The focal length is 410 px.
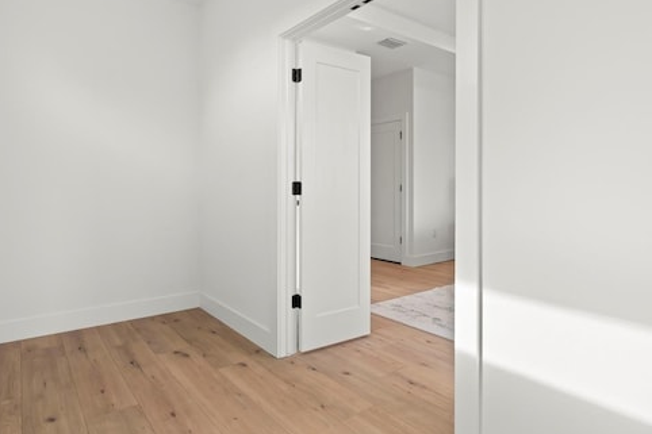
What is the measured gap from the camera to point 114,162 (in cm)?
323

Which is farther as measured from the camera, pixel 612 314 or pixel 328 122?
pixel 328 122

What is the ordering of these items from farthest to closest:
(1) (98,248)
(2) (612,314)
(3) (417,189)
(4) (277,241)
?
(3) (417,189) > (1) (98,248) > (4) (277,241) > (2) (612,314)

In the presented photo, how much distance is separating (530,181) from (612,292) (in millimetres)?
393

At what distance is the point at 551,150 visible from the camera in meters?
1.35

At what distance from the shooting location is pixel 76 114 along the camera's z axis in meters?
3.03

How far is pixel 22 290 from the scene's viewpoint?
287 cm

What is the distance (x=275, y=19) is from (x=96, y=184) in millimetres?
1925

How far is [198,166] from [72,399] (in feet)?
6.99

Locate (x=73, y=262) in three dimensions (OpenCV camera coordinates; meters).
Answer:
(-1.98, 0.36, 3.08)

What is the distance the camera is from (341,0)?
6.92 feet

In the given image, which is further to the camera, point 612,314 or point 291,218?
point 291,218

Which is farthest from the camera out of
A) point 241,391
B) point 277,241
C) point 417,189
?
point 417,189

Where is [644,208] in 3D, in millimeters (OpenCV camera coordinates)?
(862, -26, 1184)

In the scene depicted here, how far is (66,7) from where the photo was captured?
2.93m

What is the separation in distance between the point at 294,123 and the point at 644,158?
1922mm

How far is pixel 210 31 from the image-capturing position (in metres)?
3.43

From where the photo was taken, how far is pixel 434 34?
4537 mm

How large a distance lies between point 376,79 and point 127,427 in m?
5.69

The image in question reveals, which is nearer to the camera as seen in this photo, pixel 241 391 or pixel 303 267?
pixel 241 391

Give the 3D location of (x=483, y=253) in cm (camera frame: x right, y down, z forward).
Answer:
(56, 13, 154)

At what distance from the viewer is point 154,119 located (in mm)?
3414

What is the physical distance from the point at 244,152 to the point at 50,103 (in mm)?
1532
